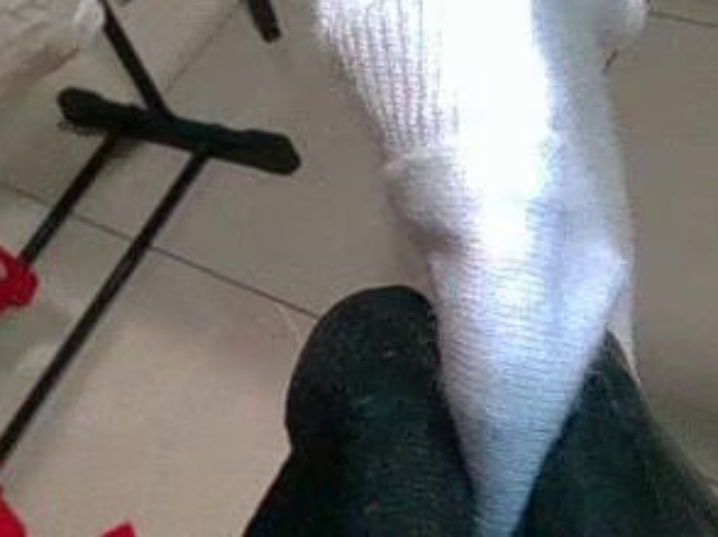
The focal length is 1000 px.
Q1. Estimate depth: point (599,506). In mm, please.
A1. 60 millimetres

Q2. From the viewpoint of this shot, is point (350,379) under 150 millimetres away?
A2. yes

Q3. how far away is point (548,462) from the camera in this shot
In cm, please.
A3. 6.4 centimetres

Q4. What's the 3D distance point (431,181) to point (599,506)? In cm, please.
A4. 2.8 centimetres

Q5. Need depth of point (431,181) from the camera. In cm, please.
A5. 7.6 centimetres

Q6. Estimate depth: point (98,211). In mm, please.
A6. 1189 millimetres

